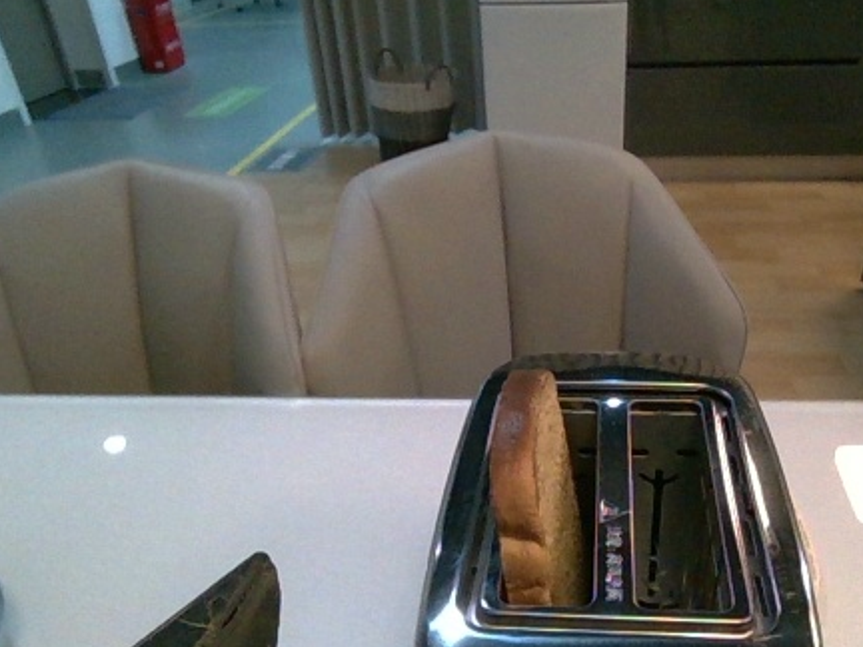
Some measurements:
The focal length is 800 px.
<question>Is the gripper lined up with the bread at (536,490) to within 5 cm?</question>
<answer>no</answer>
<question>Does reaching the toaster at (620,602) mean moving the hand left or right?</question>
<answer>right</answer>
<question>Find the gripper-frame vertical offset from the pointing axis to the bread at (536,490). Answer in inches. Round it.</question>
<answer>down by 4 in</answer>
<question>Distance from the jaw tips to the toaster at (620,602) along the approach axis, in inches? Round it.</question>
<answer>6 in</answer>
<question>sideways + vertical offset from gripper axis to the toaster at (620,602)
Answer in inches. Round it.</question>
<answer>right by 1 in, then down by 6 in</answer>
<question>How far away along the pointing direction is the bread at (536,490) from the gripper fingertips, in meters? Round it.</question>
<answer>0.18 m</answer>
